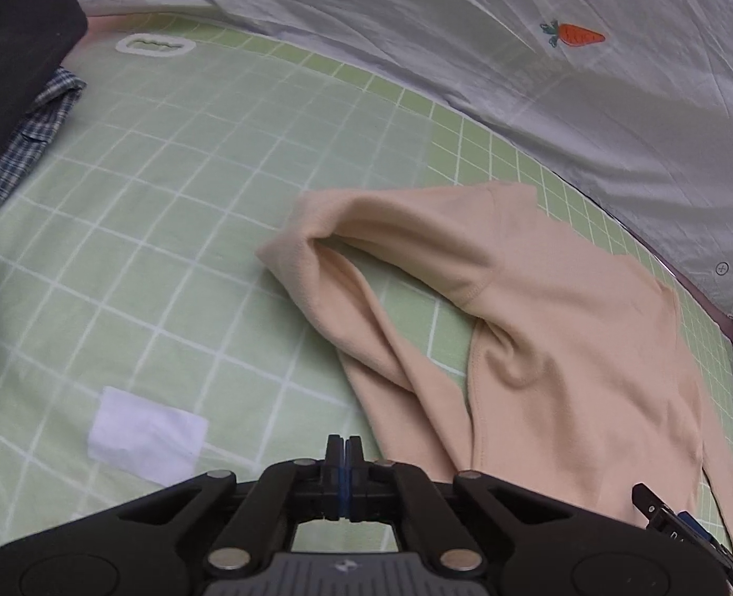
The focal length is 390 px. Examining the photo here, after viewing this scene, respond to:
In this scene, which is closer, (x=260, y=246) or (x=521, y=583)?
(x=521, y=583)

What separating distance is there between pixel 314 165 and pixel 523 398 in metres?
0.23

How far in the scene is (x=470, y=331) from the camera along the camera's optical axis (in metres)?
0.26

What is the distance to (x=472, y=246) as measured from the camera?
24.8cm

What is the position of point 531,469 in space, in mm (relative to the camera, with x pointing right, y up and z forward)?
(109, -107, 221)

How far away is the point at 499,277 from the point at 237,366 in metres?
0.18

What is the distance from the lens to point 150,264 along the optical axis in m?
0.20

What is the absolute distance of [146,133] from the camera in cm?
25.4

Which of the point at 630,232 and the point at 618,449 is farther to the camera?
the point at 630,232

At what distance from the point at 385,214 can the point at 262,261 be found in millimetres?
76

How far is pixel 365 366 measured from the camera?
21.8 centimetres

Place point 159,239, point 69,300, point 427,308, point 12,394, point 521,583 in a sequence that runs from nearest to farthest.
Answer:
point 521,583 → point 12,394 → point 69,300 → point 159,239 → point 427,308

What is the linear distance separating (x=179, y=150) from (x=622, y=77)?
473mm

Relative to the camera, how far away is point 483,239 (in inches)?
10.20

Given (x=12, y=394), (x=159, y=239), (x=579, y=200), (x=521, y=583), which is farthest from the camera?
(x=579, y=200)

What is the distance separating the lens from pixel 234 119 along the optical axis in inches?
11.45

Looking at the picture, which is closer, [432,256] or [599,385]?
[432,256]

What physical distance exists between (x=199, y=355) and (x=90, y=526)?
0.467 feet

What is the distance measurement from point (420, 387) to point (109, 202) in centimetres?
22.9

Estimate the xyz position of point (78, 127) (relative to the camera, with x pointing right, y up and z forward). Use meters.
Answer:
(-0.230, 0.152, 0.236)

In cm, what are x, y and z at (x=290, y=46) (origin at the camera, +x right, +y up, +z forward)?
(-8.3, 30.2, 38.9)

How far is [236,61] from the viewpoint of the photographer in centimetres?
33.9

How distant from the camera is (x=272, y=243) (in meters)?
0.21
